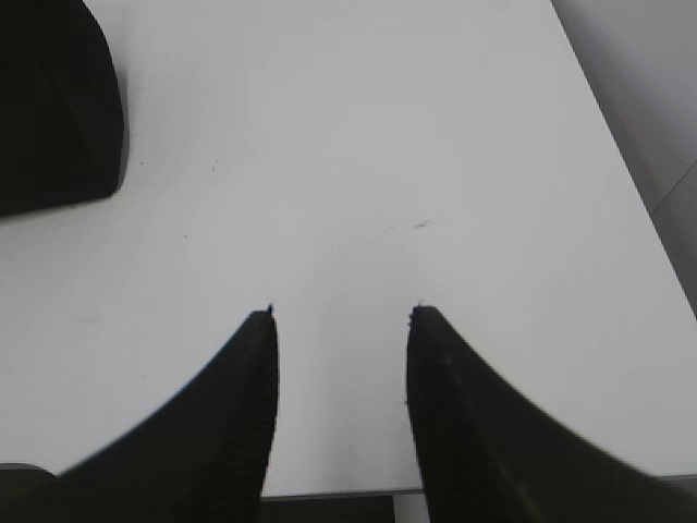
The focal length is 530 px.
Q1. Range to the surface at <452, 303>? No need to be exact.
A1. 37cm.

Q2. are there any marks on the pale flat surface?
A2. yes, it has a few small dark scuffs and specks on it.

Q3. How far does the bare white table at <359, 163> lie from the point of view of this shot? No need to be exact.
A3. 43cm.

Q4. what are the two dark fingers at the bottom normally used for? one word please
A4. gripping

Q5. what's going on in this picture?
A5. two dark gripper fingers are held open over a mostly empty white tabletop, with a black object at the upper left.

